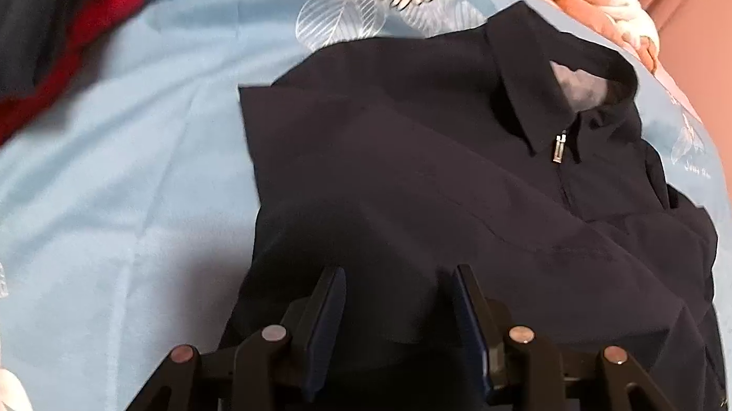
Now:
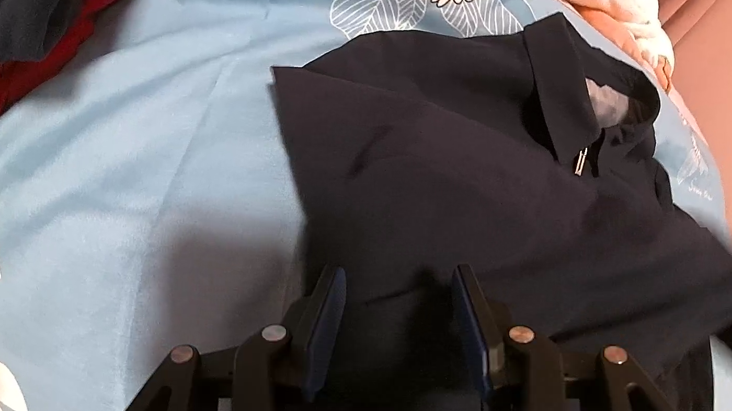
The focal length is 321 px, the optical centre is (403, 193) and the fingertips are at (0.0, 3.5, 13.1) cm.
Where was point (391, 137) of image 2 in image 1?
[348, 141]
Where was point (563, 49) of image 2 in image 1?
[525, 36]
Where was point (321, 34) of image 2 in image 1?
[288, 49]
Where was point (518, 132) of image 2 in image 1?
[489, 125]
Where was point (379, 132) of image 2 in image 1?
[337, 137]
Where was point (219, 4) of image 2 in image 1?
[193, 29]
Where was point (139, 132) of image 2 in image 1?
[125, 154]
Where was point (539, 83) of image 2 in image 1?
[504, 74]
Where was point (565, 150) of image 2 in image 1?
[539, 138]
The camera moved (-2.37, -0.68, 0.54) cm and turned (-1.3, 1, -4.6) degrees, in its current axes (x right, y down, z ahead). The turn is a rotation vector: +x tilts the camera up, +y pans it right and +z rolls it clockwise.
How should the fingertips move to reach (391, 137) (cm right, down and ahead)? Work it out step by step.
Match in image 1: (348, 141)
Lens distortion: small
With the camera's turn undone = (348, 141) rotated by (1.3, -1, 4.6) degrees = (347, 129)
Disparity in x = 347 - 391 = -44 px
Pixels from centre = 347 - 403 = -56 px
Depth = (focal length * move right - pixels from centre * move ahead) / disparity = (321 * (-2.37) - (-56) * 0.54) / (-44) = (-760.77 - (-30.24)) / (-44) = -730.53 / (-44) = 16.6 cm
Right of the camera = (x - centre x) * depth / focal length = (391 - 403) * 16.6 / 321 = -0.6 cm
Down from the camera = (y - centre y) * depth / focal length = (137 - 193) * 16.6 / 321 = -2.9 cm
Offset = (right, down, depth) - fingertips = (-0.6, -2.9, 16.6) - (0.0, 3.5, 13.1) = (-0.6, -6.4, 3.5) cm
If I closed now, would that point be between the fingertips? no
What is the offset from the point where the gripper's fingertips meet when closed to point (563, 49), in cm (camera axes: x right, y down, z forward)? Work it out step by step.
Match in image 1: (525, 36)
Lens distortion: too large to triangulate
Estimated depth ~ 22.0 cm
Right of the camera ~ 13.2 cm
Down from the camera ~ -11.9 cm
Offset = (right, down, depth) - fingertips = (13.2, -11.9, 22.0) - (0.0, 3.5, 13.1) = (13.2, -15.4, 8.9) cm
If I closed now, would that point be between the fingertips? no
